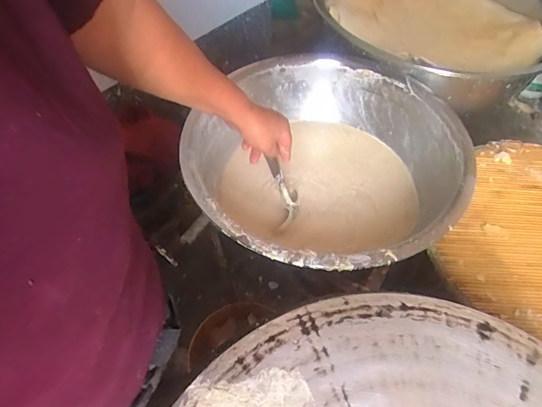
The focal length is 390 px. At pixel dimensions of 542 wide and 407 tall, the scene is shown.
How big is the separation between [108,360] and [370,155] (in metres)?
0.78

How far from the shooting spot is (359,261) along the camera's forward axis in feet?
1.97

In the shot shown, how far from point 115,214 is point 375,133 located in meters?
0.82

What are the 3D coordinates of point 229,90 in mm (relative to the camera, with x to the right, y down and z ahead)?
(-51, -141, 494)

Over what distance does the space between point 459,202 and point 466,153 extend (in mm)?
151

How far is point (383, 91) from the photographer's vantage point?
2.996ft

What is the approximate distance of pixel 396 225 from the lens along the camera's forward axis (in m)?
0.83

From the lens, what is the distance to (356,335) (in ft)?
1.61

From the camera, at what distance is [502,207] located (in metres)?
0.86

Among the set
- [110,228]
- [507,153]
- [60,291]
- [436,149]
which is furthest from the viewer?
[507,153]

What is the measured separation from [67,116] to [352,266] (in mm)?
467

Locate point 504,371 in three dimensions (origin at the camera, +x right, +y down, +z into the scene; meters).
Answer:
(0.282, 0.203, 0.465)

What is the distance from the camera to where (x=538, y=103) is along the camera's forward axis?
176.9cm

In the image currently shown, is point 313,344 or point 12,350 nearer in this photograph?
point 12,350

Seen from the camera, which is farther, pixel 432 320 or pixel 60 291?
pixel 432 320

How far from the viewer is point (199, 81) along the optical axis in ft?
1.47

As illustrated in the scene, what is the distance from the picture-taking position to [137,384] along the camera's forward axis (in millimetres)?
360

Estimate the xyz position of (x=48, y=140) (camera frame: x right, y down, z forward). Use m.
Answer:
(-0.117, -0.033, 0.214)

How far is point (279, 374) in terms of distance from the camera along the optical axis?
1.520ft

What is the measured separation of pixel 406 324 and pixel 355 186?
1.352 feet

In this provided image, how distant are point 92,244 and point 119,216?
0.105 ft

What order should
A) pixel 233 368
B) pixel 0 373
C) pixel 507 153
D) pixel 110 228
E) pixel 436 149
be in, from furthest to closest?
pixel 507 153 → pixel 436 149 → pixel 233 368 → pixel 110 228 → pixel 0 373

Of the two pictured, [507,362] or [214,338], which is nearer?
[507,362]
